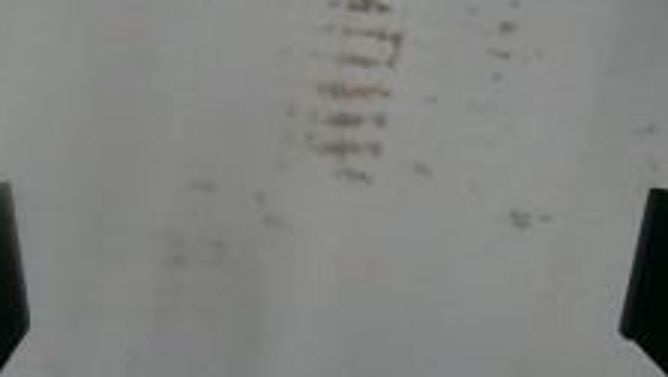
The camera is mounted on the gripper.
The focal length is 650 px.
depth of the surface at column 316, row 189
No need to be exact. Answer: 10 inches
Please tell me the depth of the surface at column 495, row 345 as seen from the camera. No need to be exact. Answer: 11 inches
Depth estimate for the surface at column 196, row 195, please. No need to be exact. Answer: 10 inches
Can you measure the surface at column 528, row 91 to the surface at column 247, row 184? No need to be exact. Answer: 5 inches
